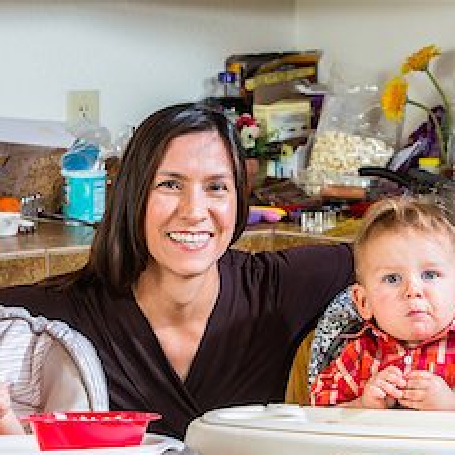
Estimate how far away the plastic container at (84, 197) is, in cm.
442.2
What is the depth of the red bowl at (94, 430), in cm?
208.8
